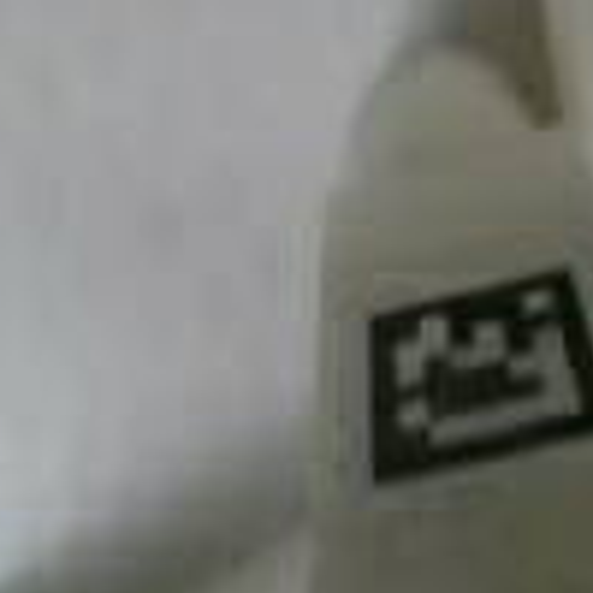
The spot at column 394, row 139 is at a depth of 13.2 centimeters.
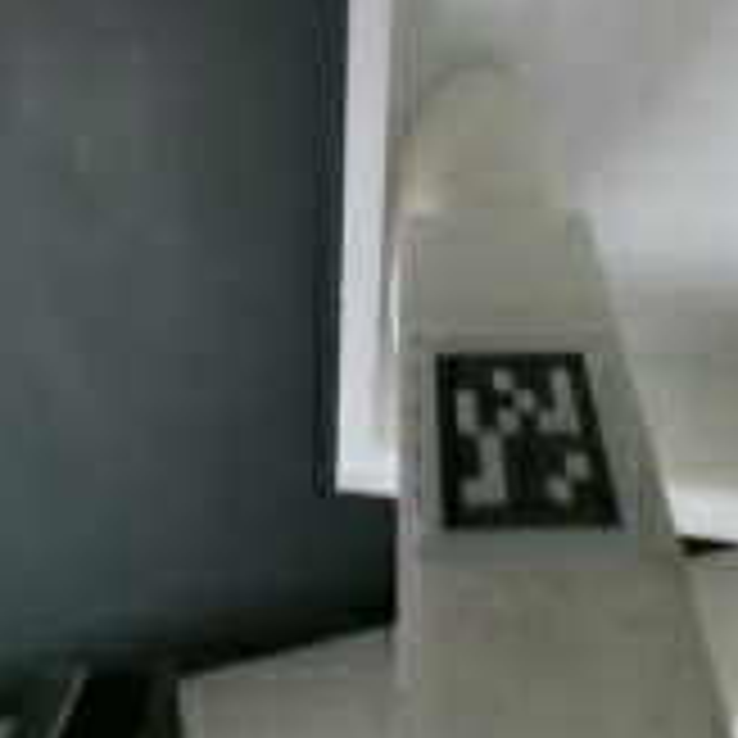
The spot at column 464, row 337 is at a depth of 9.5 centimeters.
